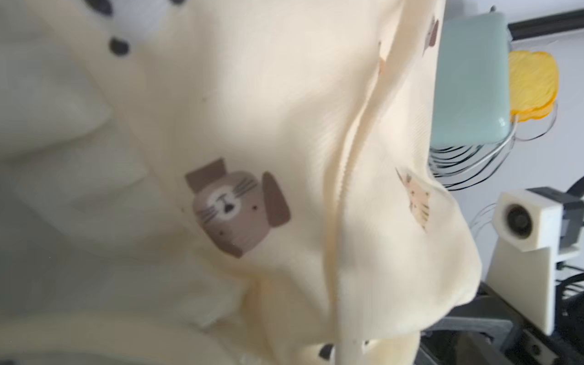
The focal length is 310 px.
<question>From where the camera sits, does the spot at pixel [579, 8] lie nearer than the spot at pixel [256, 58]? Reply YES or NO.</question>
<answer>NO</answer>
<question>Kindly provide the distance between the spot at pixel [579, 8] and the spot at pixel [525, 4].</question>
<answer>That's roughly 11.7 cm.</answer>
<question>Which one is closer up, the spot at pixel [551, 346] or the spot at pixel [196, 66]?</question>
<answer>I'd say the spot at pixel [196, 66].</answer>
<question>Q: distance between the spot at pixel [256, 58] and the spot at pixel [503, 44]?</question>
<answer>It comes to 57.9 cm.</answer>
